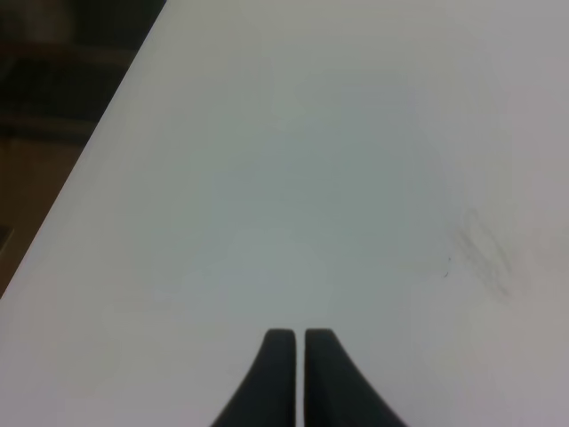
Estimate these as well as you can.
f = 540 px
**Say whether the point at <181, 143> is located less than 20 cm from the camera that shot this. (Y/N)**
N.

**Say whether the point at <325, 302> is located less than 53 cm from the camera that shot this. (Y/N)**
Y.

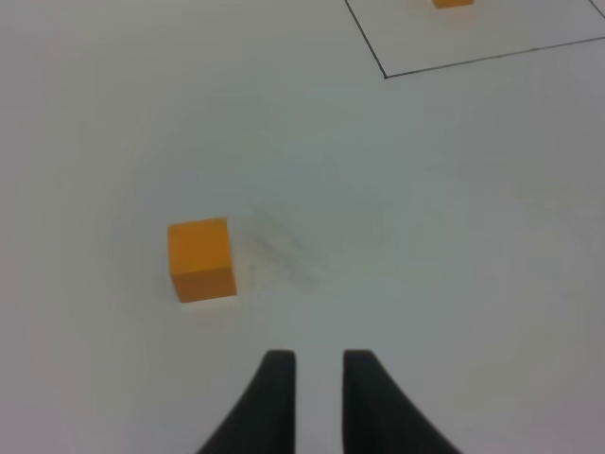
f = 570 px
**Say whether the point at <411, 130> is located less than 40 cm from the camera that shot this. (Y/N)**
N.

**Say whether the point at <298, 54> is located less than 36 cm from the camera that shot this. (Y/N)**
N.

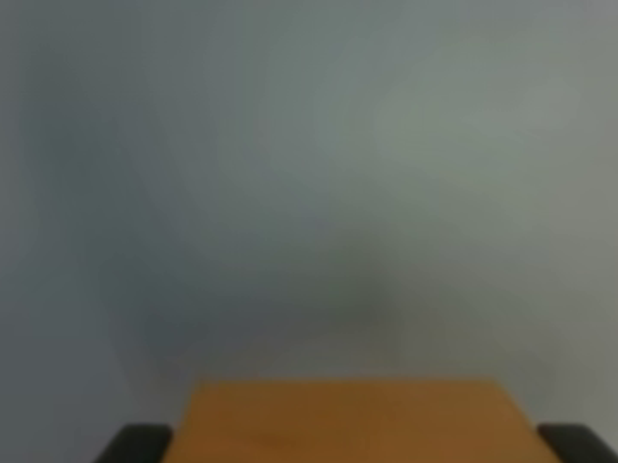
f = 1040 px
**Say whether the point at <357, 250> is located less than 11 cm from the camera that shot this. (Y/N)**
N.

**Say whether the point at <610, 64> is located less than 30 cm from the camera that shot this. (Y/N)**
Y.

